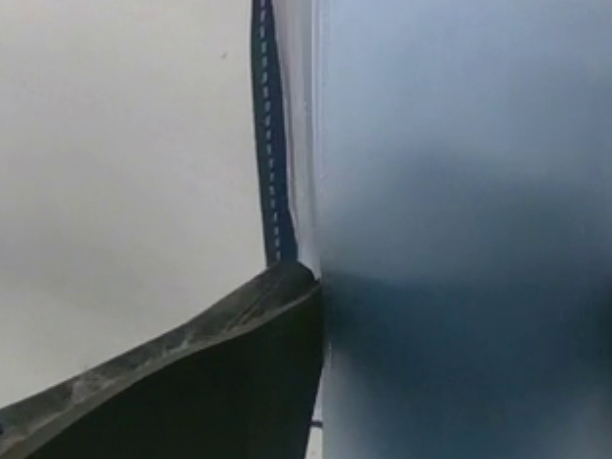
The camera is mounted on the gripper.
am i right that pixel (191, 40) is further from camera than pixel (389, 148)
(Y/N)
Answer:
Y
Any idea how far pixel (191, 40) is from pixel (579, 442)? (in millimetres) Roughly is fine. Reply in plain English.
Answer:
They're about 112 mm apart.
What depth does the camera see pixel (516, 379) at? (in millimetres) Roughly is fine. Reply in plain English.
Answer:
128 mm from the camera.
